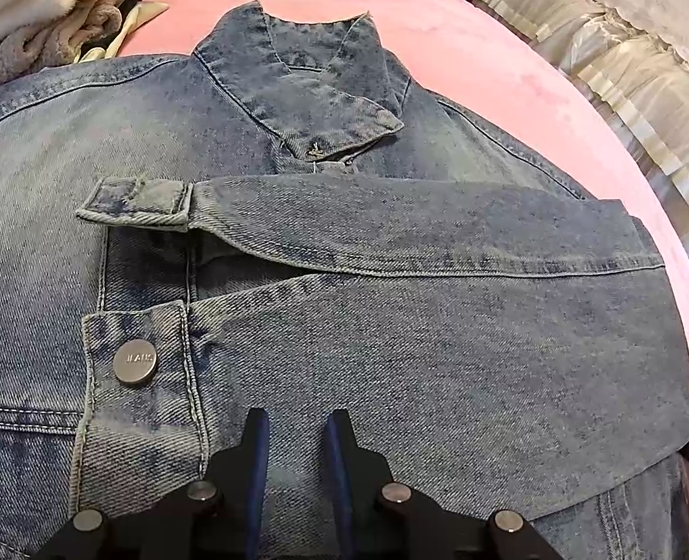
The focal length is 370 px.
Query: Is it the case that the spot at (519, 429) is closer to the camera than the spot at (325, 154)? Return a boolean.
Result: True
Query: quick q: the spot at (189, 245) farther from cam than the spot at (516, 349)? Return a boolean.
Result: False
Query: I'd like the distance from the camera to the spot at (39, 120). In inches, please.
Result: ~5.5 in.
Query: For the log: distance between the spot at (384, 305) and the spot at (325, 154)? In inches, please.
Result: ~3.5 in.
